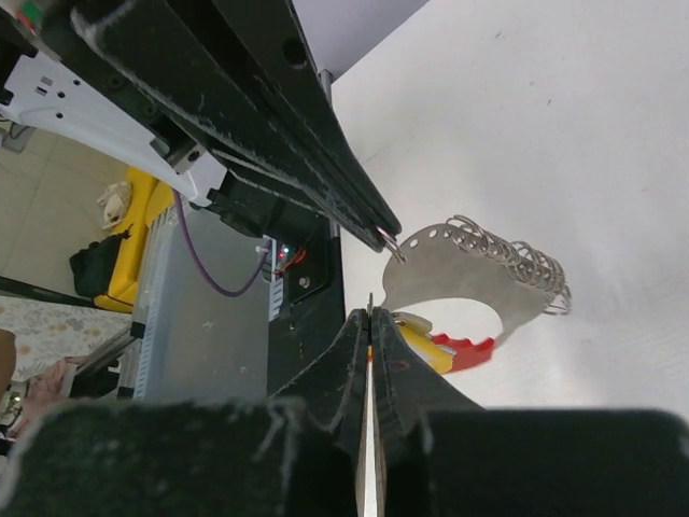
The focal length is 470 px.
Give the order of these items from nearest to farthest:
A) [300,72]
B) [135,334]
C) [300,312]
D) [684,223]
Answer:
[300,72] < [684,223] < [300,312] < [135,334]

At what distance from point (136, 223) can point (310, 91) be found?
263.6cm

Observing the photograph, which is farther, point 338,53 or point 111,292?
point 111,292

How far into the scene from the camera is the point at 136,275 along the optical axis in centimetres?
240.7

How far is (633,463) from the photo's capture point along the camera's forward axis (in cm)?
2.9

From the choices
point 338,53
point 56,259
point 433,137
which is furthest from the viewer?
point 56,259

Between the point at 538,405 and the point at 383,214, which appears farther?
the point at 538,405

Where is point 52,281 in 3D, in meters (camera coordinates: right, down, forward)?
(-1.526, 0.122, 2.525)

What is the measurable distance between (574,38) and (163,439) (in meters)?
0.51

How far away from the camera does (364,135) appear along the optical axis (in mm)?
615

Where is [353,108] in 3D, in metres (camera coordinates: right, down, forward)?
(0.014, -0.213, 0.661)

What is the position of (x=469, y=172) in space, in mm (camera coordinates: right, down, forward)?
(126, -86, 459)

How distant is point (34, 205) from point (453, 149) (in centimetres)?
275.1

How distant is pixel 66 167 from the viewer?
108.62 inches

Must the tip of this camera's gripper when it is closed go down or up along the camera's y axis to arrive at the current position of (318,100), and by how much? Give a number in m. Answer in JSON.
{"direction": "up", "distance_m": 0.072}

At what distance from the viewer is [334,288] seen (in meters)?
0.54

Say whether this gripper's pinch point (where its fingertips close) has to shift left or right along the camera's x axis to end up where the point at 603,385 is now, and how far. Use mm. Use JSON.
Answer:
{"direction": "right", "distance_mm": 166}

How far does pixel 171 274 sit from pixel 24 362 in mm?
1785

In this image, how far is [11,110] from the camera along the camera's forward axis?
423 mm

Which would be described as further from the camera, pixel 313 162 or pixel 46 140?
pixel 46 140

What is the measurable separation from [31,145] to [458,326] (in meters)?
2.98

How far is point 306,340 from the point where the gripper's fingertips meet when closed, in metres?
0.40

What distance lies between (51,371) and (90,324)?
5.241 ft

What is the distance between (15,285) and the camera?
2.40m

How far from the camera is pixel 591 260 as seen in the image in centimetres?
33.7

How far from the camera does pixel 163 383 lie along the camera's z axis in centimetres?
75.3

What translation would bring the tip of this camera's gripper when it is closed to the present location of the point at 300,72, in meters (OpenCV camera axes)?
(-0.022, -0.079, 0.002)
